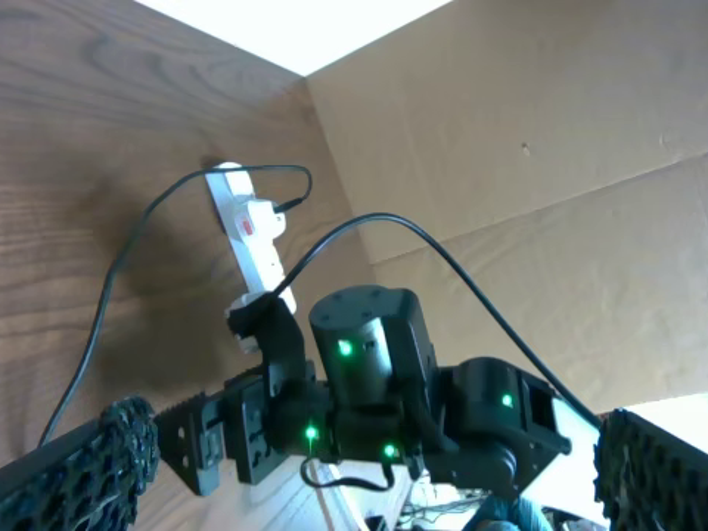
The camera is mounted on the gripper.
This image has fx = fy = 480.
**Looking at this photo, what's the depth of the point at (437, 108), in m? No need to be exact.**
That's 0.90 m.

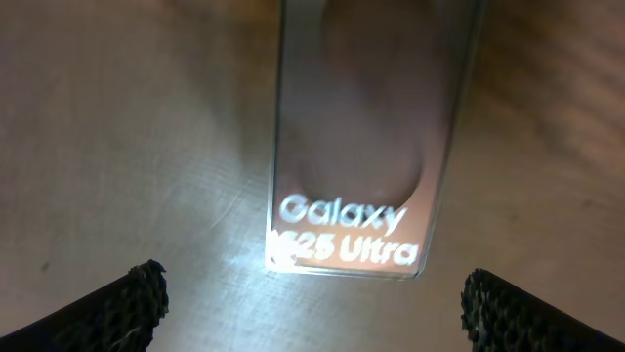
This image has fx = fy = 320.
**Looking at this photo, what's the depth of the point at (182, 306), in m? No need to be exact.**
That's 0.17 m.

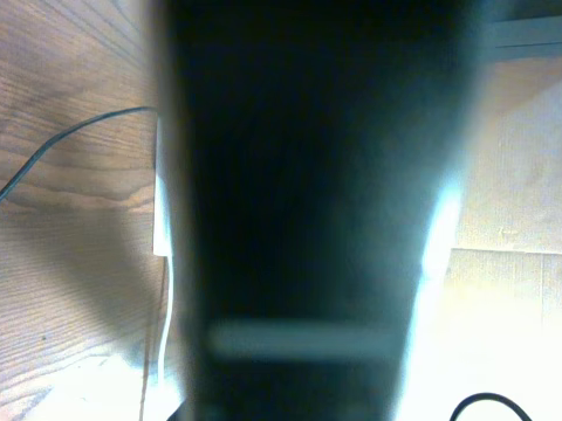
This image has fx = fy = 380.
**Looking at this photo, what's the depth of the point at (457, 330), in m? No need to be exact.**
That's 0.83 m.

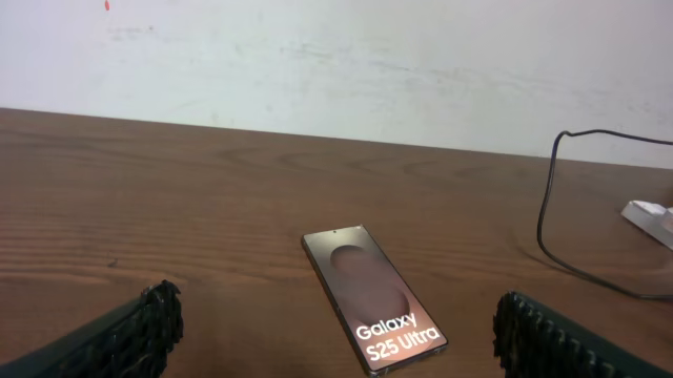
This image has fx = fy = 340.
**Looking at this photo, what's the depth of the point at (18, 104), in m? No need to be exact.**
That's 0.49 m.

